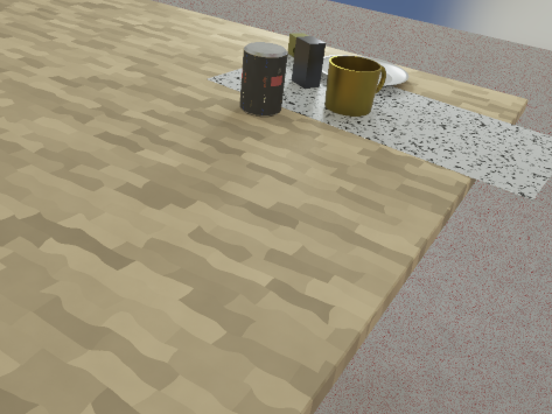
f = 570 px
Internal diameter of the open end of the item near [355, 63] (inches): 3.5
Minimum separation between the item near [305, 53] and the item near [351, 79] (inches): 2.3
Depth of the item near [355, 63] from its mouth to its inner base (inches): 3.0
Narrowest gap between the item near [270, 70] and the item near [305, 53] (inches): 4.5
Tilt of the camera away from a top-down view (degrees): 59
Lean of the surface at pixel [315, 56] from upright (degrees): 0
